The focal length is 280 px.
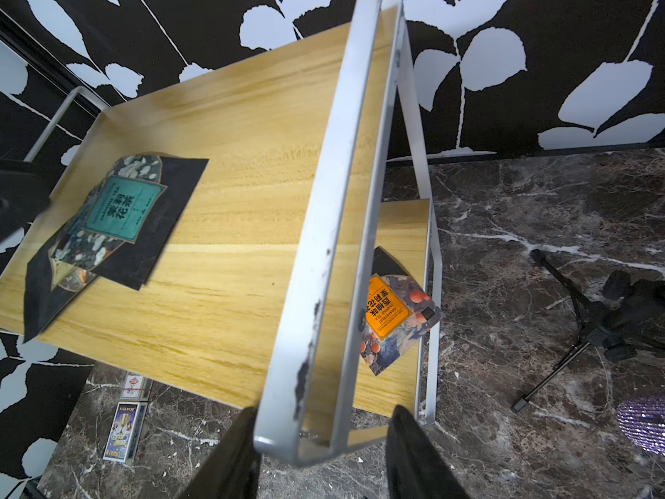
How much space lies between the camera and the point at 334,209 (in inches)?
3.23

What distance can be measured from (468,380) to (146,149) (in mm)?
411

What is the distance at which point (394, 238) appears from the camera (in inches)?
11.55

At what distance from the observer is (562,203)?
0.407 meters

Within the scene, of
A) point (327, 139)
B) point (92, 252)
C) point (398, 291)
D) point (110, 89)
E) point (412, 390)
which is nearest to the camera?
point (327, 139)

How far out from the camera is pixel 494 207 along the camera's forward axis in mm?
439

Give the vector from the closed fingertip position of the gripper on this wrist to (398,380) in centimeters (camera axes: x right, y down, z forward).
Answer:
(5.9, 5.0, 14.3)

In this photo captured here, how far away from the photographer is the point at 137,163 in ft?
0.620

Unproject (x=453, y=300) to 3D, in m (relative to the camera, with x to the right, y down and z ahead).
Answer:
(0.171, 0.068, 0.404)

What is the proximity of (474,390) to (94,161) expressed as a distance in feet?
1.505

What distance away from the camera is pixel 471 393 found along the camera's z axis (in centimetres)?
35.2

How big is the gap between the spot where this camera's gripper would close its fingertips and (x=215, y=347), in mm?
48

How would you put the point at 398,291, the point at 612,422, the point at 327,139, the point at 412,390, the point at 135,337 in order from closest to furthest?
the point at 327,139 → the point at 135,337 → the point at 412,390 → the point at 398,291 → the point at 612,422

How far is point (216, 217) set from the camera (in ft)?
0.459

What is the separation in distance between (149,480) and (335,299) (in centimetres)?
58.7

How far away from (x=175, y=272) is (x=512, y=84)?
0.473 metres

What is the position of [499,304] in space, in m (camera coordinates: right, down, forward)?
(0.222, 0.069, 0.383)

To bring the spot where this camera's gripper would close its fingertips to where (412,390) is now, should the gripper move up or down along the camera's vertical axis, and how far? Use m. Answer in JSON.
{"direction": "down", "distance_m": 0.056}

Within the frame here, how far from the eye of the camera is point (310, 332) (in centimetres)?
6.8

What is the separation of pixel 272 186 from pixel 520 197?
1.412ft

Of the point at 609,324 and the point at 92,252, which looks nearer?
the point at 92,252

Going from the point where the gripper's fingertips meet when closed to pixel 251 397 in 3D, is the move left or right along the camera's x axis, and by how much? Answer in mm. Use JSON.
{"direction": "left", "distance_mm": 25}

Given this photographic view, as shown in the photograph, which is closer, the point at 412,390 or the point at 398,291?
the point at 412,390

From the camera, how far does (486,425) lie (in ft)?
1.097

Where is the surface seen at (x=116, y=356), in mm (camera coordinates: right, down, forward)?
(-103, 48, 128)

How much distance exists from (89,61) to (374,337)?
707 millimetres

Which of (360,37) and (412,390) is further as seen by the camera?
(412,390)
